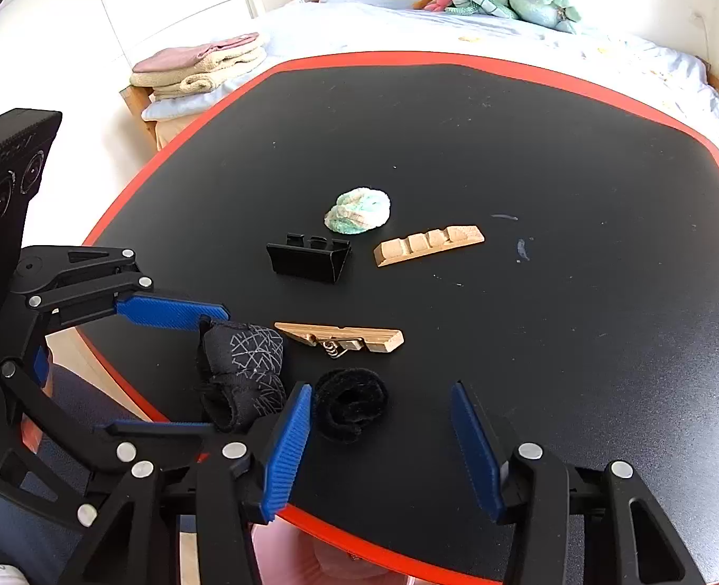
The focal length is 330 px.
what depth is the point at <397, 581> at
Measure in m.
around 0.305 metres

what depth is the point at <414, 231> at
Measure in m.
around 0.180 metres

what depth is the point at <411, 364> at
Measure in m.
around 0.138 metres

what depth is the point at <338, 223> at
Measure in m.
around 0.184 metres

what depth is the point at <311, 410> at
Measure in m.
around 0.116 metres

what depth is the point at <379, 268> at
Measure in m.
around 0.170 metres

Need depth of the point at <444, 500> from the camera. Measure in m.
around 0.104 metres

